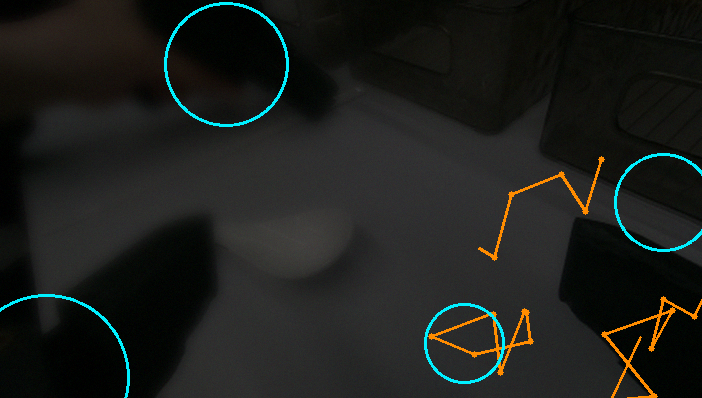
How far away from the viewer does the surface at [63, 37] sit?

8.6 in.

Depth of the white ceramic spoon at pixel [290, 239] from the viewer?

7.2 in.

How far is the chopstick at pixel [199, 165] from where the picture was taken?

10.4 in.

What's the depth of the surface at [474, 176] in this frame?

8.2 in.

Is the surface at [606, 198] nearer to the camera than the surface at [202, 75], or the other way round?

The surface at [606, 198].

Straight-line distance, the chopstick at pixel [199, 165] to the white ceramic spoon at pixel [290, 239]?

4.9 in.

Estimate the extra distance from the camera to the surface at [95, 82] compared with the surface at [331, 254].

2.7 in.

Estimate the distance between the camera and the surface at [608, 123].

6.8 in.

